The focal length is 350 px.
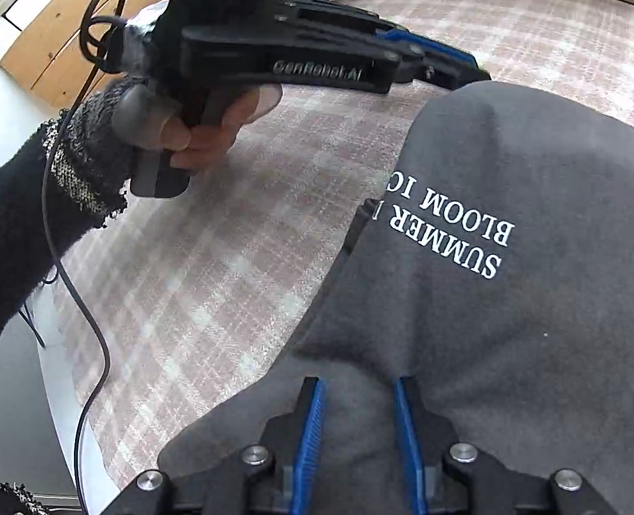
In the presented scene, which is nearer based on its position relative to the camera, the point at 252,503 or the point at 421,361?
the point at 252,503

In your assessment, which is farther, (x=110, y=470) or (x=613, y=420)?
(x=110, y=470)

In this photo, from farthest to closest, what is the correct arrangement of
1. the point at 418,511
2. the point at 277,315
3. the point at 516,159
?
the point at 277,315, the point at 516,159, the point at 418,511

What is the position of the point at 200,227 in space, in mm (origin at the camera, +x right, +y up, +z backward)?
(-78, 21, -229)

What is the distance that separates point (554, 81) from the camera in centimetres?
14.7

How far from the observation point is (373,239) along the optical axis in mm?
133

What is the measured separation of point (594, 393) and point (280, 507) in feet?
0.330

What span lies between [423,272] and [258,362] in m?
0.087

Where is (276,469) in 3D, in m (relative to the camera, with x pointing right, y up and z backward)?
(-0.011, -0.049, -0.071)

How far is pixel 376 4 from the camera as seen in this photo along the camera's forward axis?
0.895 feet

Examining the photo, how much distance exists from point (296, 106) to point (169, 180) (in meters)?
0.109

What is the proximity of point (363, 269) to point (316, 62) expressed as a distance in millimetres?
82

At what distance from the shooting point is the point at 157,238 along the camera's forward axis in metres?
0.254

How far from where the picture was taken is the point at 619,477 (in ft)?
0.209

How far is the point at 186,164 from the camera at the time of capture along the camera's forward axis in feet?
0.567

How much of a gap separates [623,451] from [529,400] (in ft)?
0.133

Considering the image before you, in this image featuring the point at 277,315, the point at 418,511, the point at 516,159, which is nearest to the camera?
the point at 418,511

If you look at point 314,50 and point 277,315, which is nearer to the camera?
point 314,50

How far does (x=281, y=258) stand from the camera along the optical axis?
0.587 feet

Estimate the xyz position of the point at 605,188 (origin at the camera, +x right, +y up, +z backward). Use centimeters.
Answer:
(10.1, 2.9, -9.4)

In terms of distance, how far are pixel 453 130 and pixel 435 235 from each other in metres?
0.044

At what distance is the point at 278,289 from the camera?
171 millimetres

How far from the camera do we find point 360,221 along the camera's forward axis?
16.2 centimetres
